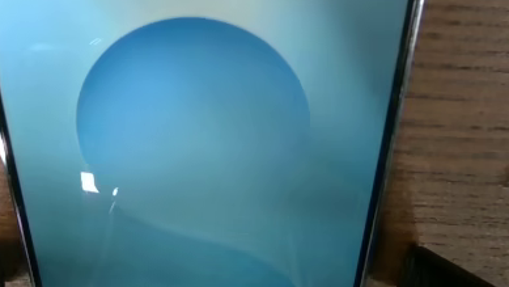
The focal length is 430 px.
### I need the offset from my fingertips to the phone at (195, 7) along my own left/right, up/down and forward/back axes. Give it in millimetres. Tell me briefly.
The phone at (195, 7) is 1 millimeter left, 58 millimeters up and 0 millimeters forward.

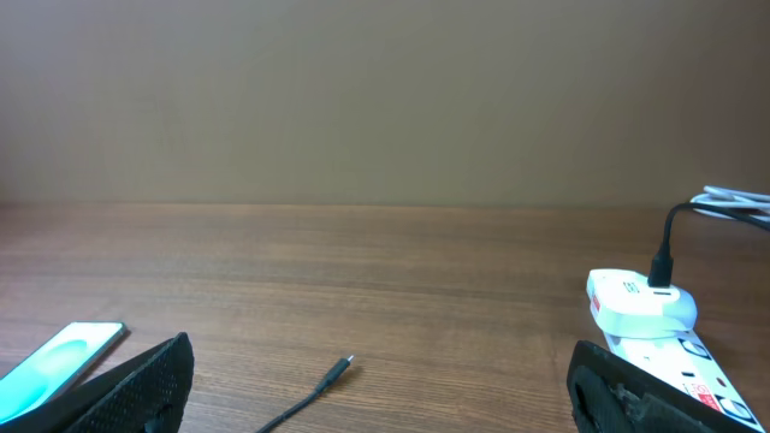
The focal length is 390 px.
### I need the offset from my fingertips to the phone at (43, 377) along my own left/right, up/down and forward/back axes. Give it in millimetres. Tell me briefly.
The phone at (43, 377) is 300 millimeters left, 201 millimeters down and 178 millimeters forward.

